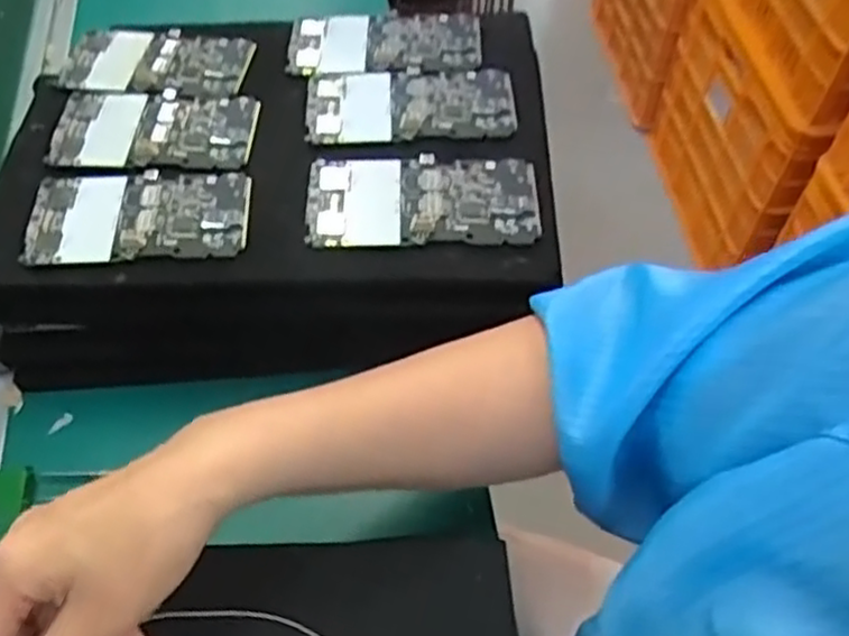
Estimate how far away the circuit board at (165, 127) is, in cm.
51.9
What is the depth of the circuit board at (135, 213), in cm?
47.2
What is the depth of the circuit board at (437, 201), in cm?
47.0
